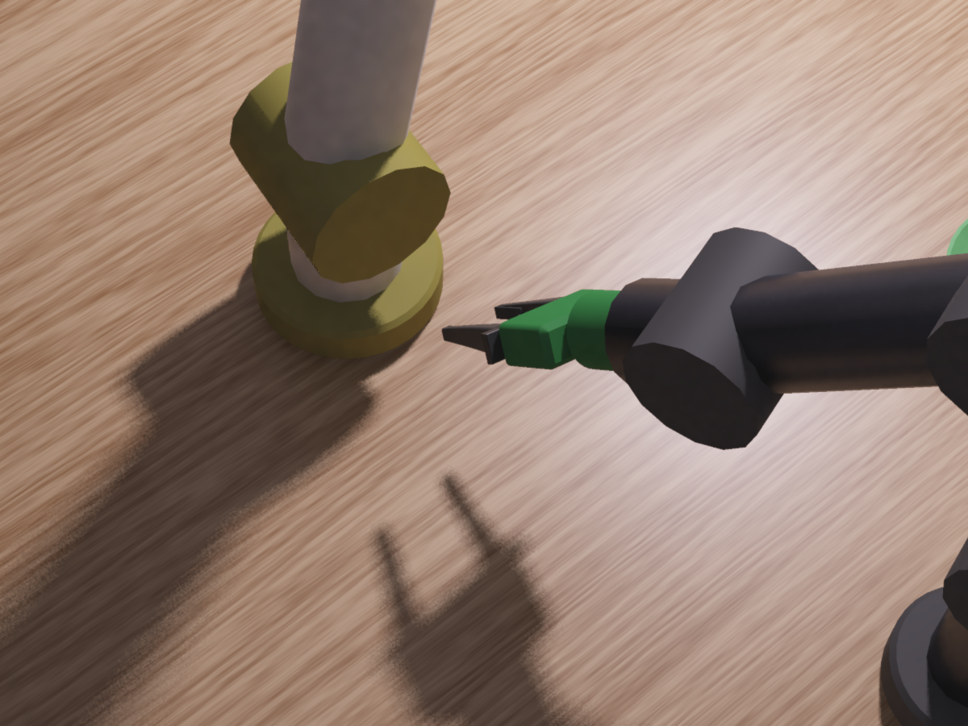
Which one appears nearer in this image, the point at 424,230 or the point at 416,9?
the point at 416,9

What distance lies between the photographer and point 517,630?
1206 mm

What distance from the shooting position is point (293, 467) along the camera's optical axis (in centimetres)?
127.1

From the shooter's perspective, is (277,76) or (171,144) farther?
(171,144)

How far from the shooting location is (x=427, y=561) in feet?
4.044

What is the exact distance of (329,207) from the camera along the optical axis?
3.830 ft

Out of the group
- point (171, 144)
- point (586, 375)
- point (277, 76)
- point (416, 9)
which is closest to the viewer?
point (416, 9)

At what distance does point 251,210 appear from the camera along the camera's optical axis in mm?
1392

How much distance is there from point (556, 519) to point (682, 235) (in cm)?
27.0

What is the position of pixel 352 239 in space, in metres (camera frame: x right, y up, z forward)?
(-0.089, 0.084, 1.202)

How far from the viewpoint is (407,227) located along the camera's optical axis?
1.230 m

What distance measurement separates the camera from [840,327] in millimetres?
924

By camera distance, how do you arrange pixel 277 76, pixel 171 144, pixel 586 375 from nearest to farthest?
pixel 277 76 → pixel 586 375 → pixel 171 144

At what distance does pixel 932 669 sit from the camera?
1.153 meters

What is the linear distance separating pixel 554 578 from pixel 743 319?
0.320m

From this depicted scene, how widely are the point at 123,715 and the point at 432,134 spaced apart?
53.4 cm

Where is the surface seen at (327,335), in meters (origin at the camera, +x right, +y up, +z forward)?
(-0.114, 0.020, 1.292)

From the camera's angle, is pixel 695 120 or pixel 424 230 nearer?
pixel 424 230

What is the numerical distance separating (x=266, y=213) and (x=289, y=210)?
19.7 centimetres

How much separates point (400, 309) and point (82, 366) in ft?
0.791

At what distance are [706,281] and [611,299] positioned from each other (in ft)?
0.303

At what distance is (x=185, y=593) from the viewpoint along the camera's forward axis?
1.217m

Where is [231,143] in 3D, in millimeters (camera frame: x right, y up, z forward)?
(-178, 154, 1244)
